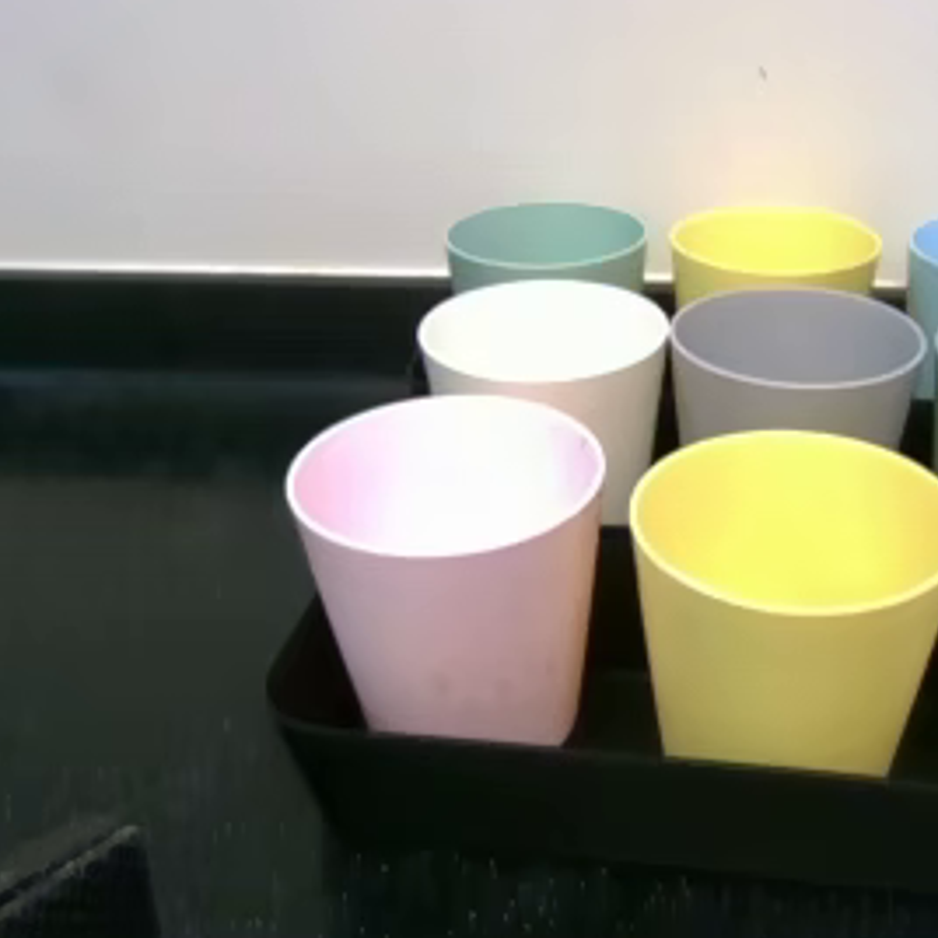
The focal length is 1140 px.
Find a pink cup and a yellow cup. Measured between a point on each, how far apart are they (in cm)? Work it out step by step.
Pink cup: at (442, 488), depth ≈ 33.9 cm
Yellow cup: at (803, 533), depth ≈ 32.2 cm
Gap across the image ≈ 10.6 cm
Depth gap = 33.9 - 32.2 = 1.7 cm
Total distance = √(gap across the image² + depth gap²) = √(10.6² + 1.7²) = 10.7 cm
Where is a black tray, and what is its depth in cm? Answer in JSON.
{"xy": [593, 799], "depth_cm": 28.3}
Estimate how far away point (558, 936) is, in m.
0.275
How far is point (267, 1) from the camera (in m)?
0.511
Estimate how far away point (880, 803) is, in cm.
27.7
